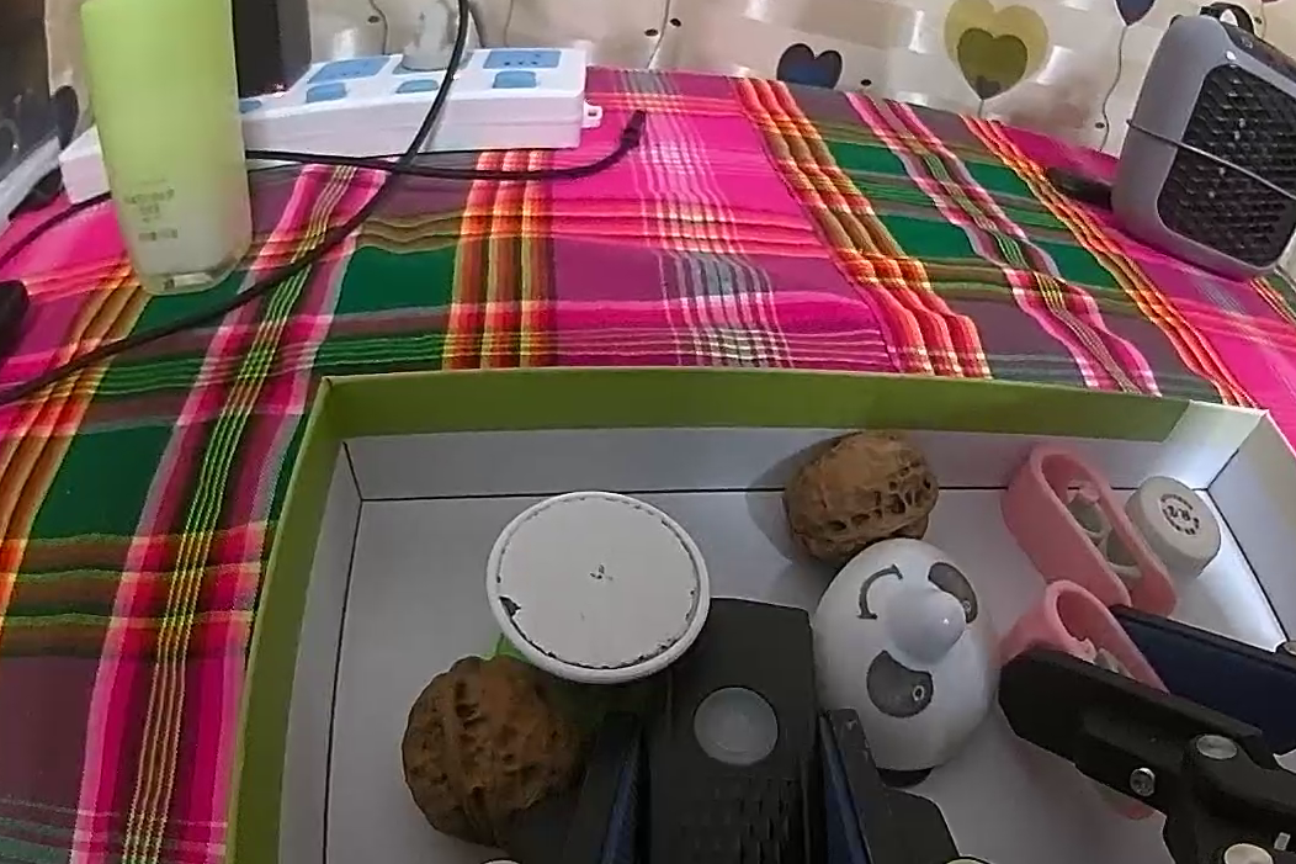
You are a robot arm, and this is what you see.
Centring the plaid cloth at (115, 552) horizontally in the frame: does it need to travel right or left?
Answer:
right
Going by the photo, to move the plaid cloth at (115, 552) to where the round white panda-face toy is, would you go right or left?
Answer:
right
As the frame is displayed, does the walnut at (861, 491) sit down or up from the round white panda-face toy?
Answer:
up
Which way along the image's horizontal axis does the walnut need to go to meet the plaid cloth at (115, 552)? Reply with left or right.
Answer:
left
